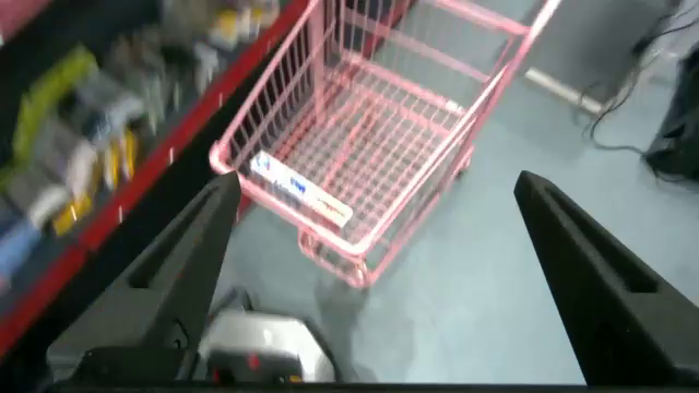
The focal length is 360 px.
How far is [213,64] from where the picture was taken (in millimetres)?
961

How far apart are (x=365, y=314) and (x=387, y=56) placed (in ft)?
3.391

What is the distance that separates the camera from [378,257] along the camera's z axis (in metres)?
1.239

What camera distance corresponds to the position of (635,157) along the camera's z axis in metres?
1.257

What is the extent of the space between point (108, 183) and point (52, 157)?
0.152m

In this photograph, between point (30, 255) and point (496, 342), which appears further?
point (496, 342)

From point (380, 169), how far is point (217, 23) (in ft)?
2.312

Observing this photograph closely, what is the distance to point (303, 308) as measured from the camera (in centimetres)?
122.1

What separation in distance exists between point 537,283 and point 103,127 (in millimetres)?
1317

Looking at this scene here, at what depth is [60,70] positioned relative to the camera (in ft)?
2.917

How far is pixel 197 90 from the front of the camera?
3.096 feet

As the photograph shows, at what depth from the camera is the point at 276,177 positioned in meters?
0.709

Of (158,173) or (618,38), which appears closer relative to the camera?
(158,173)

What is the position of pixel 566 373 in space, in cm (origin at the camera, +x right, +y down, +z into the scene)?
(68.2, 53.0, 108.0)

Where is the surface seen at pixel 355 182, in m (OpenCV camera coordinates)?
(0.053, -0.057, 1.349)

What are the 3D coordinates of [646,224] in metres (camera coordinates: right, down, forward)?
(1.016, 0.085, 1.183)

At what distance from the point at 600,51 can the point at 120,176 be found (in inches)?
68.19

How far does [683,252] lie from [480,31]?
107.6cm

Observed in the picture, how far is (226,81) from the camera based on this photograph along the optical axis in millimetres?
965

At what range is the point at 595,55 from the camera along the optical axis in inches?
55.39
